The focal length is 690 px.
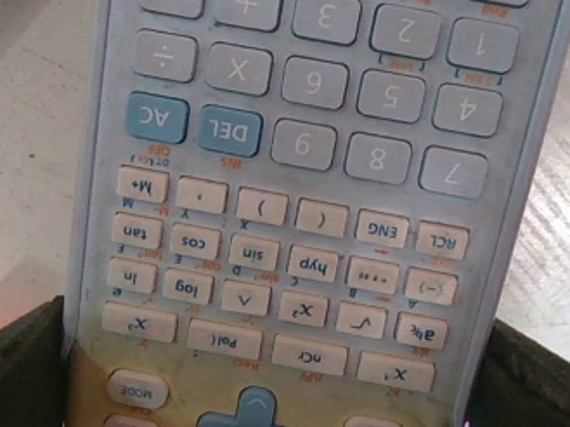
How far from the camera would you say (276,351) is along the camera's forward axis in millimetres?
125

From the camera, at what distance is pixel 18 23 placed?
158 millimetres

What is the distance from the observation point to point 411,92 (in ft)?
0.370

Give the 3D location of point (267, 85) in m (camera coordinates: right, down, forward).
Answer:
(-0.003, -0.021, 0.115)

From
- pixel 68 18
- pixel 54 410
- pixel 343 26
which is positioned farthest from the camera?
pixel 68 18

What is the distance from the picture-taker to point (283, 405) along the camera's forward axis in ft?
0.421

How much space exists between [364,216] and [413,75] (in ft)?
0.081

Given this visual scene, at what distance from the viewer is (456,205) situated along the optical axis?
117 millimetres

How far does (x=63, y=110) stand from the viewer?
16.2 centimetres

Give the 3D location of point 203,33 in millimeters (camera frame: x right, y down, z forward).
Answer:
(-13, -30, 115)

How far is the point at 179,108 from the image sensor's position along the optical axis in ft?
0.383

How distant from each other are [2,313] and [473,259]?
122mm

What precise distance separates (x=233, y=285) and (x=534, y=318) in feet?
0.273

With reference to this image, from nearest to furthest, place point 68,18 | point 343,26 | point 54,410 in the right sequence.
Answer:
point 343,26
point 54,410
point 68,18

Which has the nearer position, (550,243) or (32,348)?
(32,348)

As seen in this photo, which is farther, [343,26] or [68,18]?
[68,18]

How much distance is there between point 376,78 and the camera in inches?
4.44

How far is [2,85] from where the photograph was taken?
0.162 m

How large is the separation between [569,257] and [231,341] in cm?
8.6

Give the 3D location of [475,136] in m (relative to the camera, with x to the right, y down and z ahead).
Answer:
(0.032, -0.013, 0.115)

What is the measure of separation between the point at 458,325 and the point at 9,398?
0.078 metres

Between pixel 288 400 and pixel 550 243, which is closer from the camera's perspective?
pixel 288 400

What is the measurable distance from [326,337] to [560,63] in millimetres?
61
